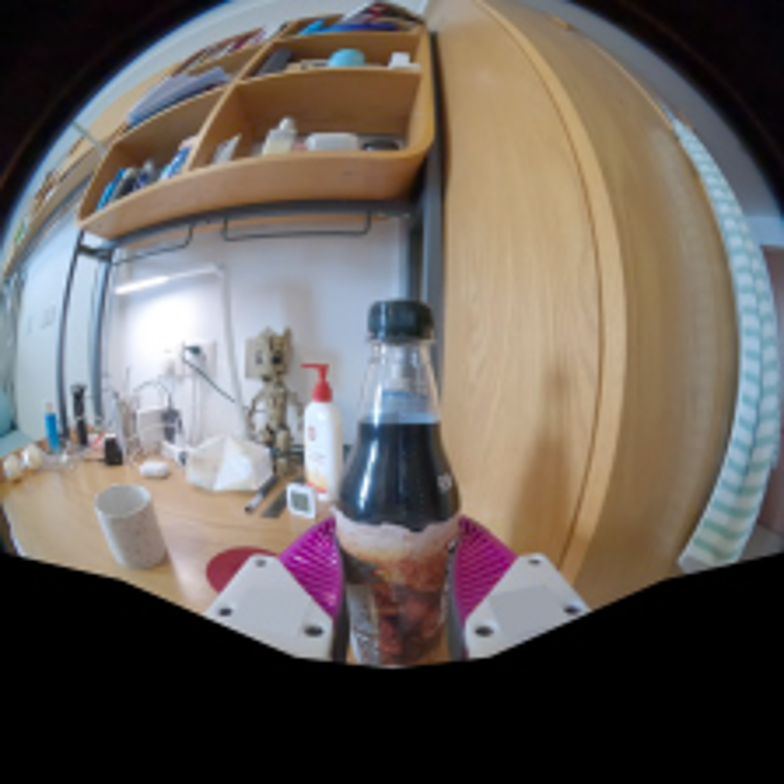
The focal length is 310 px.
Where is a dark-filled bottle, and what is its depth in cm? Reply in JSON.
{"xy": [397, 502], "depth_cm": 9.7}
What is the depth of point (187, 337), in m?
0.600
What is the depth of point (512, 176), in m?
0.219
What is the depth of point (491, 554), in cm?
9.7
